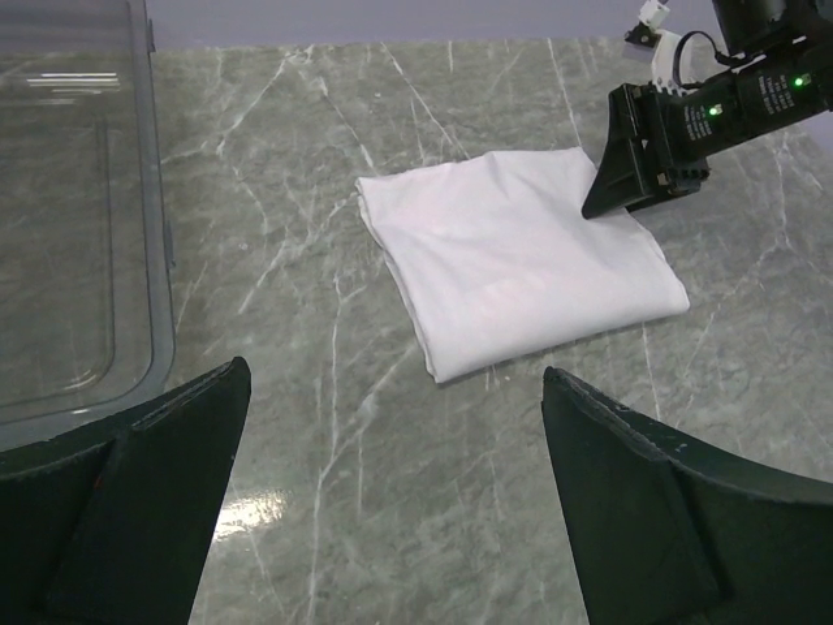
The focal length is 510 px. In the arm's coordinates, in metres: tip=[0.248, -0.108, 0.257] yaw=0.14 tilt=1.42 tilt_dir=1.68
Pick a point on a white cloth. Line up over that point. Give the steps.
White cloth: at (501, 270)
Going straight down, the gripper lands at: (336, 514)
Error right in the image ≈ 0.126 m
Error up in the image ≈ 0.209 m
Image right, in the arm's axes = (cos(yaw), sin(yaw)) = (cos(0.14), sin(0.14)) = (0.990, 0.140)
Image up, in the arm's axes = (-sin(yaw), cos(yaw)) = (-0.140, 0.990)
Move = error right · image right + error up · image up = 0.126 · (0.990, 0.140) + 0.209 · (-0.140, 0.990) = (0.095, 0.225) m
Target = tip + move = (0.248, -0.108) + (0.095, 0.225) = (0.343, 0.117) m
Distance to move = √(0.095² + 0.225²) = 0.244 m
Lined up before moving (within 0.02 m)? 0.244 ≥ 0.02, so no
